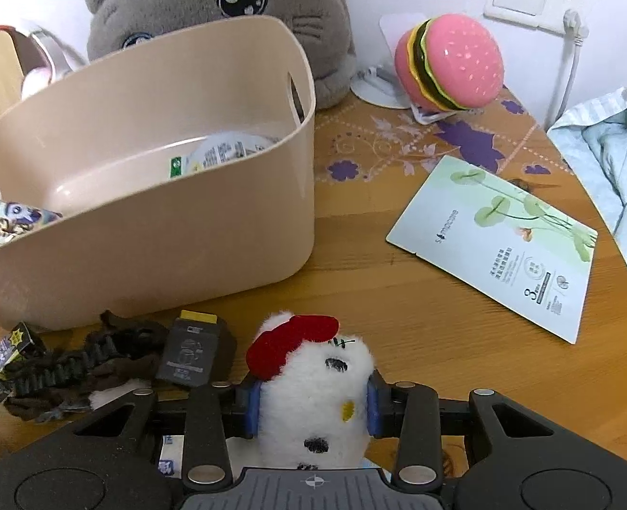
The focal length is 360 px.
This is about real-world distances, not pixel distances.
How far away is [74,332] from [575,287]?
0.378 meters

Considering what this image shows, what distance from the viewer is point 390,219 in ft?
0.847

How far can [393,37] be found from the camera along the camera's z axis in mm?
287

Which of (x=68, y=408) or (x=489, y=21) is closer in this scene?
(x=68, y=408)

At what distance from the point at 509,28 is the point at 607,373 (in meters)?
0.399

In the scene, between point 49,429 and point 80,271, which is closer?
point 80,271

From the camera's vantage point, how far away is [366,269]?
0.774ft

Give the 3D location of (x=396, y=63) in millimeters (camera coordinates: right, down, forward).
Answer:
(75, -177, 286)

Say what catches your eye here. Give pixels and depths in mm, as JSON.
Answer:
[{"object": "green leaf sachet", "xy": [503, 244], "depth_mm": 236}, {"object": "grey cat plush", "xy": [221, 14], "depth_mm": 257}, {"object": "burger toy", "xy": [450, 62], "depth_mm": 240}, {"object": "white plush toy", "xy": [316, 402], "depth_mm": 98}]

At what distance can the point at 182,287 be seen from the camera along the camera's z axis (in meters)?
0.199

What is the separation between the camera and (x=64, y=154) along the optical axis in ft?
0.945

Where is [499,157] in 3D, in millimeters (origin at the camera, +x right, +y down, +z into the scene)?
(173, -94, 291)

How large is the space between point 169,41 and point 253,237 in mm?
205

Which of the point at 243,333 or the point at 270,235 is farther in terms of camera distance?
the point at 243,333

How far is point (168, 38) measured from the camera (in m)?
0.240

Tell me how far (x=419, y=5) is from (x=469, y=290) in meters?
0.322

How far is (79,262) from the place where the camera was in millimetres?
151

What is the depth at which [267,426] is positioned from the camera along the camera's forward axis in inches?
3.83
